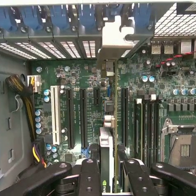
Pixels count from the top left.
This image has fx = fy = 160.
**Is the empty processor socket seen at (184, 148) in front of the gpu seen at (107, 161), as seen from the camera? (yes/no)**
no

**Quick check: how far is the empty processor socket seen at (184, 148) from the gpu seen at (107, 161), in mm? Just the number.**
173

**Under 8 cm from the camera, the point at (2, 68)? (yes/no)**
no

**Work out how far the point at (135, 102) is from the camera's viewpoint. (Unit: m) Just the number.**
0.240

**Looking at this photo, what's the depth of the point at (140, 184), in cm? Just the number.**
7.9

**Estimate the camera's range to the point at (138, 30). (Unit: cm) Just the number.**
13.1

